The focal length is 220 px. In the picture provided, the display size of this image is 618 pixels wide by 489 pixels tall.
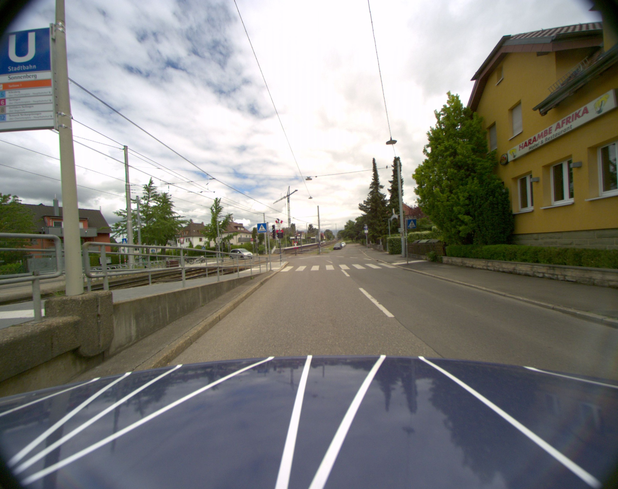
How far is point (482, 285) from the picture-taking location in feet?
24.6

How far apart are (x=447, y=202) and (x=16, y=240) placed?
3495 cm

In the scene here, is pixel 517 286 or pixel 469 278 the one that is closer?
pixel 517 286

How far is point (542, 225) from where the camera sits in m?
8.43

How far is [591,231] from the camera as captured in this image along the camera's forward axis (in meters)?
6.70

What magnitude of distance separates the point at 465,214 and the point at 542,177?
2965mm

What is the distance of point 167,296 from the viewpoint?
4.86 metres

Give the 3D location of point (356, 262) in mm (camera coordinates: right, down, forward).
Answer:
(4129, 1367, 19203)

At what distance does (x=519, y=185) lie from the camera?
32.1 ft

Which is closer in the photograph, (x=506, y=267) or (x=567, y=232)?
(x=567, y=232)

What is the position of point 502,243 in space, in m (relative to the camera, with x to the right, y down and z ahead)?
(8.65, -0.15, 9.74)

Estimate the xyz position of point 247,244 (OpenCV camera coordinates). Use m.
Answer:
(-18.14, -0.78, 62.96)

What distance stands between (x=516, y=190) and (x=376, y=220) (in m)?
27.1

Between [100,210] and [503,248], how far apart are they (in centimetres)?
5403

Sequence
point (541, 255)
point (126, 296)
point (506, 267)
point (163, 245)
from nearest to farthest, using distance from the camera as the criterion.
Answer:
point (126, 296) < point (541, 255) < point (506, 267) < point (163, 245)

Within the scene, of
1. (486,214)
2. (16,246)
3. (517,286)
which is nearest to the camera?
(517,286)

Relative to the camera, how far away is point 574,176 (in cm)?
710

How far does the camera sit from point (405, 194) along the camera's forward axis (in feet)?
117

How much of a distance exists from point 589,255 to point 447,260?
6268 millimetres

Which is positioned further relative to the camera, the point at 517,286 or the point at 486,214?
the point at 486,214

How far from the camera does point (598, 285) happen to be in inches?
230

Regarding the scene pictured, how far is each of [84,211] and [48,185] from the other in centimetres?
4873

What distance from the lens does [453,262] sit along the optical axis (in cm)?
1208
